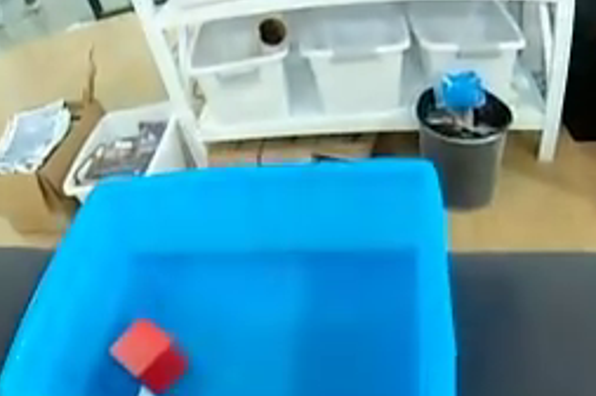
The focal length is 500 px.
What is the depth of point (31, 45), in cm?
303.5
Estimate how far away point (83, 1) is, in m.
2.986
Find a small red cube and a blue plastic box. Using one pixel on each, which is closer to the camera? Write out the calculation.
Small red cube: at (144, 350), depth ≈ 27.9 cm
Blue plastic box: at (295, 281), depth ≈ 32.0 cm
Depths: 27.9 < 32.0
Closer: small red cube
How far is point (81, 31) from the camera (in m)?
2.913
